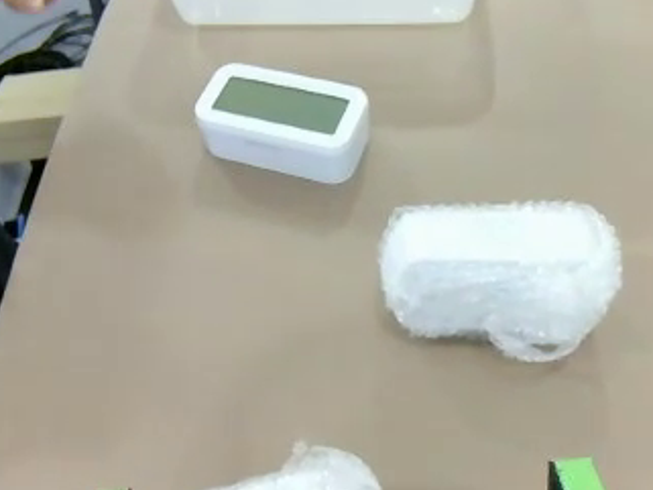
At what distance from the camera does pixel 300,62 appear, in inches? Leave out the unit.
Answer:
26.9
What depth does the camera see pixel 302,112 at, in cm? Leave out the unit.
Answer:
58.6
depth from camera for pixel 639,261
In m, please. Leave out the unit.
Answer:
0.539
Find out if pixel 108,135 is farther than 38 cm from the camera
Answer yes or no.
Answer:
yes
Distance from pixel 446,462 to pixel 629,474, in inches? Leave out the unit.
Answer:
5.0
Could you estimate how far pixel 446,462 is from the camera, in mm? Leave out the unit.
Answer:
469
